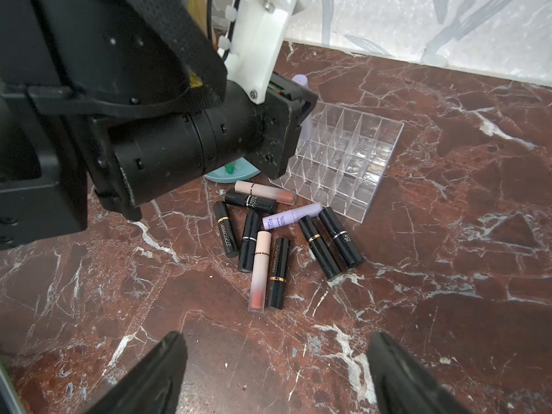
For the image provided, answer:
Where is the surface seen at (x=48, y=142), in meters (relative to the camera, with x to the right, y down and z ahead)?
(-0.099, -0.026, 0.102)

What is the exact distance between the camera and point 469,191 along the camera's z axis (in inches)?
11.55

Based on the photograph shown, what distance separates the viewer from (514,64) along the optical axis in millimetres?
374

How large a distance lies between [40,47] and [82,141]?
0.132 feet

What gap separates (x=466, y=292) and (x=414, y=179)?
138mm

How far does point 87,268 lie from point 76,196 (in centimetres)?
31.4

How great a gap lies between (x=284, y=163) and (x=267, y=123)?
3.4cm

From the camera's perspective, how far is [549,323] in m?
0.22

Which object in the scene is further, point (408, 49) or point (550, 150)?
point (408, 49)

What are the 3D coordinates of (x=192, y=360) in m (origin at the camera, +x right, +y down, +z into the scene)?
(-0.097, 0.166, 0.269)

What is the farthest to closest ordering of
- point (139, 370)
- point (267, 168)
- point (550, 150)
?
point (550, 150) → point (267, 168) → point (139, 370)

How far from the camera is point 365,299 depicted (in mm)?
263

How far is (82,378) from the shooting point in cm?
28.3

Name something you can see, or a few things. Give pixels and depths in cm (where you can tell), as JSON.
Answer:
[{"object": "tabletop", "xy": [454, 286], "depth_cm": 25.1}, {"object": "green toy", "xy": [230, 168]}]

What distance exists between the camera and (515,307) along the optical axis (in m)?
0.23

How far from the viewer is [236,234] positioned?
33.3 cm

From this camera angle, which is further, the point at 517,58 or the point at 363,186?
the point at 517,58

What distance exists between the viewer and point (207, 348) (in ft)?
0.89
